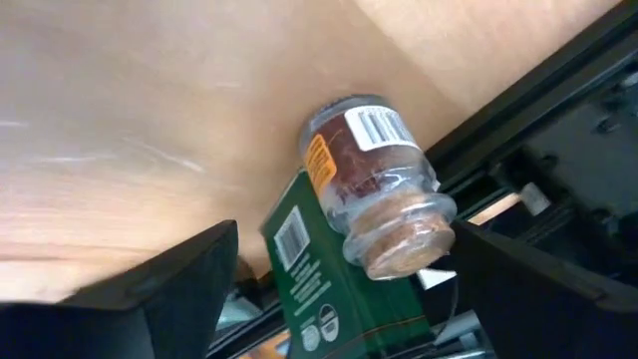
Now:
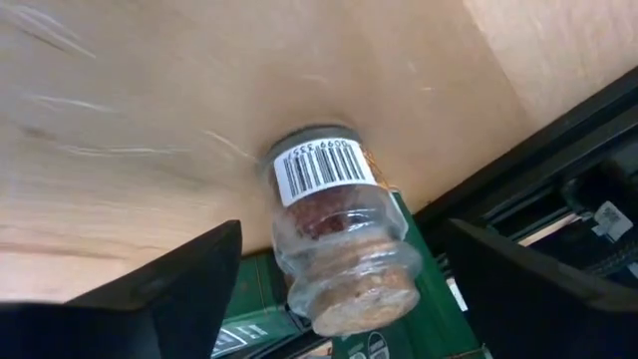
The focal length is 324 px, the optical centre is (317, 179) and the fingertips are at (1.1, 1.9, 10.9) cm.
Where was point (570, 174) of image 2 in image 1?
[497, 157]
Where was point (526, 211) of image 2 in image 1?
[463, 196]
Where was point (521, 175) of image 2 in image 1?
[455, 160]
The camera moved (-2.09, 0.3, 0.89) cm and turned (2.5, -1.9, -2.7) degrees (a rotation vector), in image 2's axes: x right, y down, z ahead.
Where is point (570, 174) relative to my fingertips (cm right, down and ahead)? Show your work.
Same point in image 1: (497, 157)
Lens distortion: small
Corrected for the turn = (497, 157) rotated by (-2.5, 1.9, 2.7) degrees = (512, 180)
Shift in x = 512 - 570 = -58 px
Pixels from centre = 512 - 317 = 195 px
Depth = (focal length * move right - pixels from centre * move ahead) / shift = (324 * (-2.09) - 195 * 0.89) / (-58) = (-677.16 - 173.55) / (-58) = -850.71 / (-58) = 14.7 cm
Right of the camera = (x - centre x) * depth / focal length = (570 - 317) * 14.7 / 324 = 11.5 cm
Down from the camera = (y - centre y) * depth / focal length = (174 - 179) * 14.7 / 324 = -0.2 cm
From the fingertips = (right, down, depth) - fingertips = (11.5, -0.2, 14.7) - (1.1, 1.9, 10.9) = (10.4, -2.1, 3.8) cm
Between the fingers? no
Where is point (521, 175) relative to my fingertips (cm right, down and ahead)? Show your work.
Same point in image 1: (455, 160)
Lens distortion: small
Corrected for the turn = (455, 160) rotated by (-2.5, 1.9, 2.7) degrees = (468, 181)
Shift in x = 468 - 521 = -53 px
Pixels from centre = 468 - 317 = 151 px
Depth = (focal length * move right - pixels from centre * move ahead) / shift = (324 * (-2.09) - 151 * 0.89) / (-53) = (-677.16 - 134.39) / (-53) = -811.55 / (-53) = 15.3 cm
Right of the camera = (x - centre x) * depth / focal length = (521 - 317) * 15.3 / 324 = 9.6 cm
Down from the camera = (y - centre y) * depth / focal length = (175 - 179) * 15.3 / 324 = -0.2 cm
From the fingertips = (right, down, depth) - fingertips = (9.6, -0.2, 15.3) - (1.1, 1.9, 10.9) = (8.5, -2.1, 4.4) cm
Between the fingers? no
